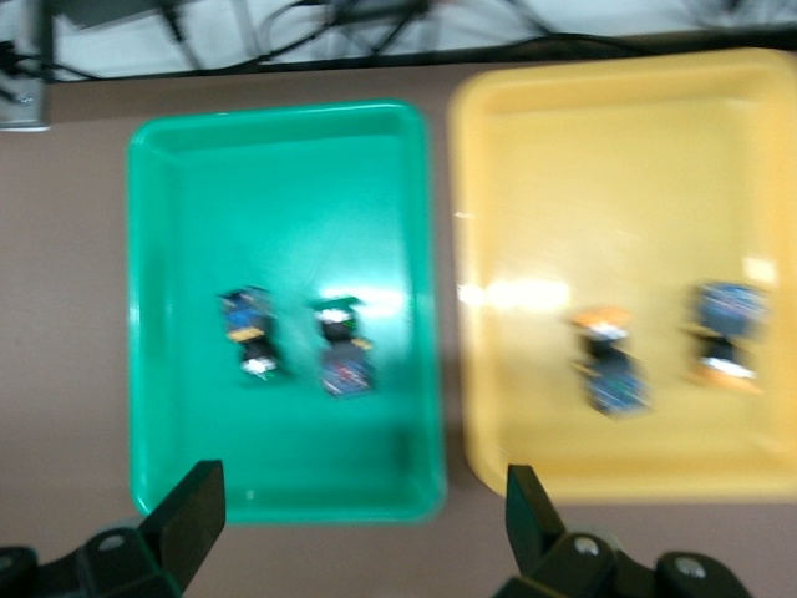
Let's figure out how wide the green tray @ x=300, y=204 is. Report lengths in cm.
Width-wise, the green tray @ x=300, y=204 comes in at 24.7 centimetres.
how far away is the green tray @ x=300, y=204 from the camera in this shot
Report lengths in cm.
From the lens, the green tray @ x=300, y=204 is about 41.3 centimetres away.
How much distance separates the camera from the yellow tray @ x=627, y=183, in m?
In this image, the depth of the yellow tray @ x=627, y=183 is roughly 0.391 metres.
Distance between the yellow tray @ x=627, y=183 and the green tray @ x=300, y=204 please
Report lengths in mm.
The straight-line distance between the yellow tray @ x=627, y=183 and the green tray @ x=300, y=204 is 272 millimetres.
